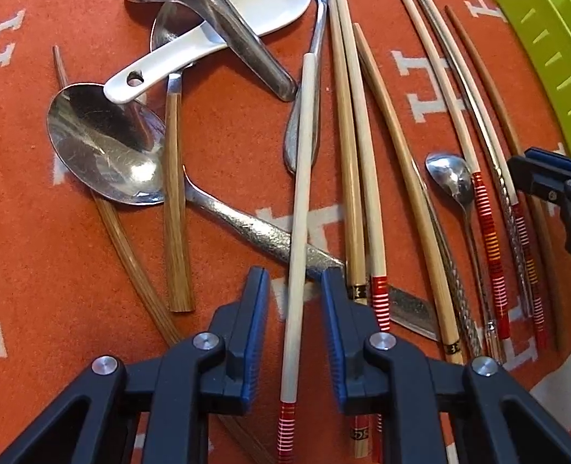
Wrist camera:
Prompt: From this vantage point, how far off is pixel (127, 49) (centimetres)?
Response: Approximately 13.4 cm

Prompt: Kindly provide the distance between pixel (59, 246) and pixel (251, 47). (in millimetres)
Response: Approximately 120 mm

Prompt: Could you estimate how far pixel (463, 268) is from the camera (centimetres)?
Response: Approximately 14.8 cm

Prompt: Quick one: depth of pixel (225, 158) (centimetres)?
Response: Approximately 13.6 cm

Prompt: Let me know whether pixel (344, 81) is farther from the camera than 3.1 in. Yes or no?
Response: Yes

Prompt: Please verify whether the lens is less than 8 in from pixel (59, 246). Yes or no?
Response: Yes

